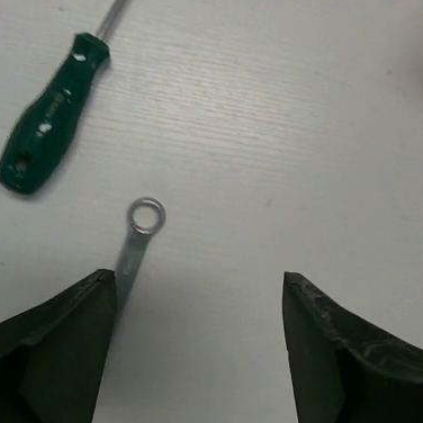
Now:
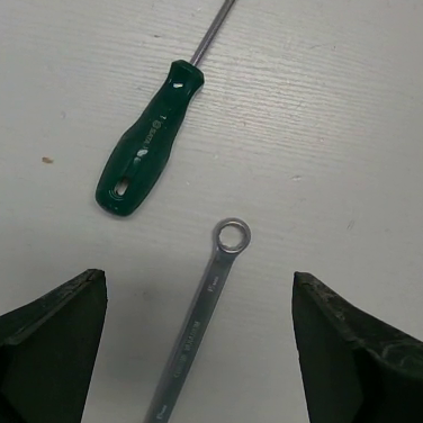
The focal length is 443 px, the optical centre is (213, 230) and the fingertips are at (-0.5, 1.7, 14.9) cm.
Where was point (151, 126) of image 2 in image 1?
[53, 99]
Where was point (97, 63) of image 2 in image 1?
out of view
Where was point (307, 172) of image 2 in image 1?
[222, 150]
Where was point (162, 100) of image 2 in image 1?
[65, 73]
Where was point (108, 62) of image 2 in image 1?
[10, 35]
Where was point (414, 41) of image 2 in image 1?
[324, 19]
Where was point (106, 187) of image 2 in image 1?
[7, 164]
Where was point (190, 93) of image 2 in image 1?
[95, 67]
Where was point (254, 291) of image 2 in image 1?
[171, 274]
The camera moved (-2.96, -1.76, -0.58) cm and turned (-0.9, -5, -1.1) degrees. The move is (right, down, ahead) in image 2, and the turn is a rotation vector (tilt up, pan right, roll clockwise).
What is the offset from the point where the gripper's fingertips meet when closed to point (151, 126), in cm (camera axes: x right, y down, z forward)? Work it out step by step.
Same point in image 1: (53, 99)
Lens distortion: small
Corrected for the turn = (53, 99) rotated by (0.9, 5, 1.1) degrees = (97, 92)
Parallax in x = 97 − 151 = -54 px
Pixels from centre = 97 − 213 = -116 px
Depth = (focal length × move right − pixels from centre × move ahead) / parallax = (443 × (-2.96) − (-116) × (-0.58)) / (-54) = (-1311.28 − 67.28) / (-54) = -1378.56 / (-54) = 25.5 cm
Right of the camera = (x − centre x) × depth / focal length = (151 − 213) × 25.5 / 443 = -3.6 cm
Down from the camera = (y − centre y) × depth / focal length = (126 − 230) × 25.5 / 443 = -6.0 cm
From the fingertips = (right, down, depth) − fingertips = (-3.6, -6.0, 25.5) − (-0.5, 1.7, 14.9) = (-3.1, -7.7, 10.6) cm
Between the fingers? no
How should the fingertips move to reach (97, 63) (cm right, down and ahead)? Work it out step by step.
Same point in image 1: out of view, so can't triangulate
Estimated depth ≈ 26.8 cm
Right of the camera = (x − centre x) × depth / focal length = (97 − 213) × 26.8 / 443 = -7.0 cm
Down from the camera = (y − centre y) × depth / focal length = (63 − 230) × 26.8 / 443 = -10.1 cm
From the fingertips = (right, down, depth) − fingertips = (-7.0, -10.1, 26.8) − (-0.5, 1.7, 14.9) = (-6.5, -11.8, 11.9) cm
Between the fingers? no
